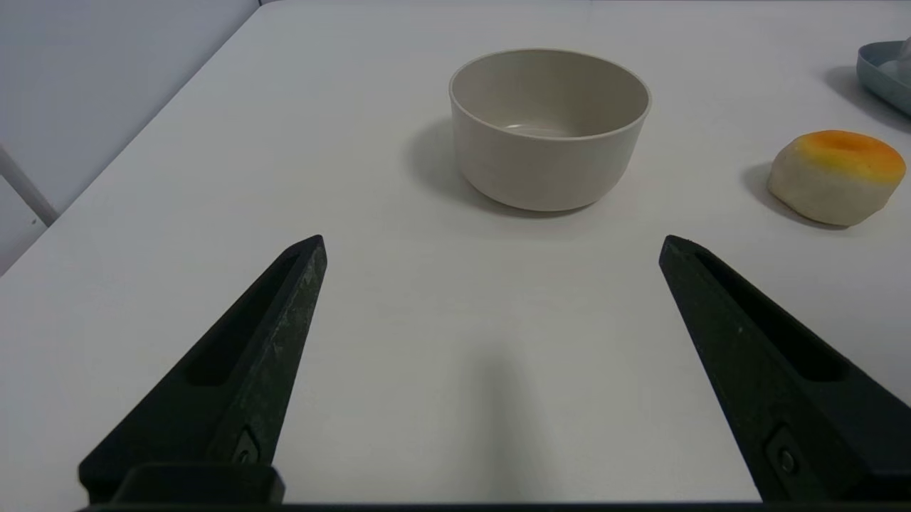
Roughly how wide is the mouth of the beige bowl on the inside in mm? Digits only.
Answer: 102
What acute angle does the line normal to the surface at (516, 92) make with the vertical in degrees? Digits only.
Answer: 78
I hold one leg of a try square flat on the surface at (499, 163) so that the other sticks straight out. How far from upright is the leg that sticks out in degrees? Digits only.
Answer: 86
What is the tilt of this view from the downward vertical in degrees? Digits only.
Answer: 45
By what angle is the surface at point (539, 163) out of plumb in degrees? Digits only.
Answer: 3
